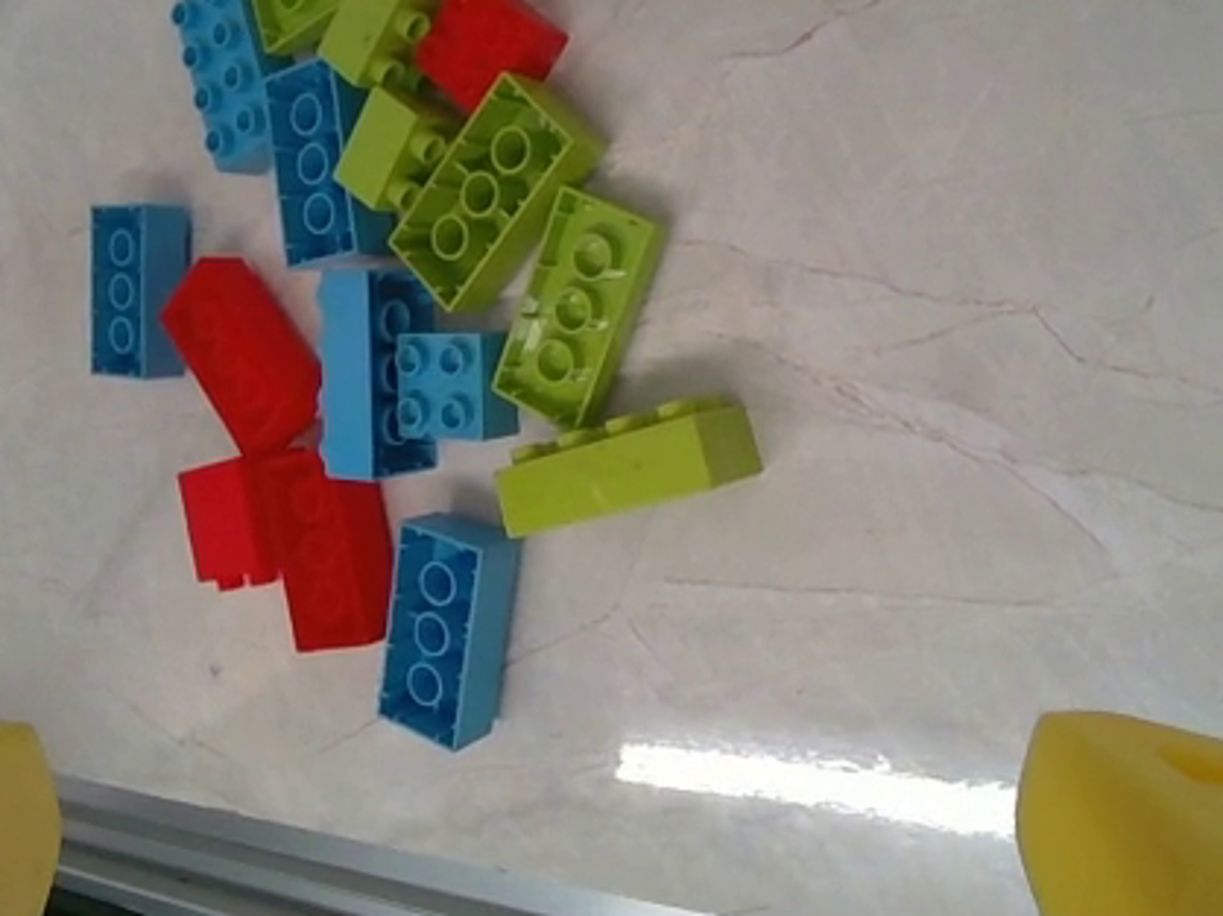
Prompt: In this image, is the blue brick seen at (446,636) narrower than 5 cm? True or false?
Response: true

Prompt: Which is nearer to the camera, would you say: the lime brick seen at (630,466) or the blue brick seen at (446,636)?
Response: The lime brick is nearer the lens.

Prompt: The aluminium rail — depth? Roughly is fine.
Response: The depth is 37 cm.

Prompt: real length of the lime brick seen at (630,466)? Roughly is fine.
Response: That's around 7 cm.

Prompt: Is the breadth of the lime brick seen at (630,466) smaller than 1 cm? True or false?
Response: false

